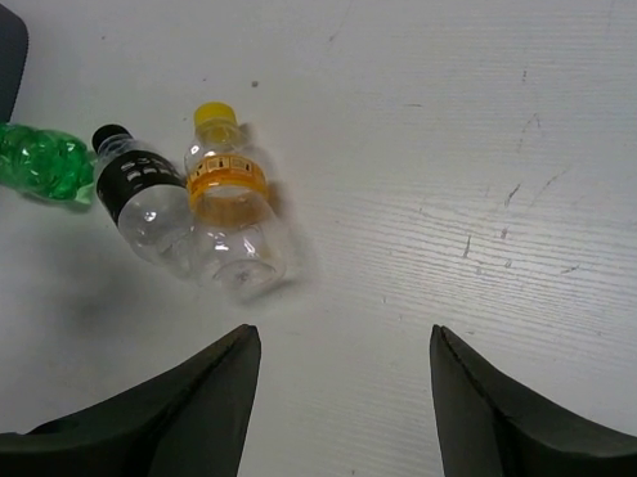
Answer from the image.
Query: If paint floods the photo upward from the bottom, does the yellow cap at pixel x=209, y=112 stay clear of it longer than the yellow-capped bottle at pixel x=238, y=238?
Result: yes
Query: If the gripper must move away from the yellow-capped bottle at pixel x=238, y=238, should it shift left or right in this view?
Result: right
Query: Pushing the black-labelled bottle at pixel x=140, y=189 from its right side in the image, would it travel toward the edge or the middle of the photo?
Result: the edge
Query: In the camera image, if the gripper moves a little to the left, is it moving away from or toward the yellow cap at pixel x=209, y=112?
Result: toward
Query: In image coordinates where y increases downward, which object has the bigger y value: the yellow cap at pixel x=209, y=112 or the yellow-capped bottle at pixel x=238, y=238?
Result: the yellow-capped bottle
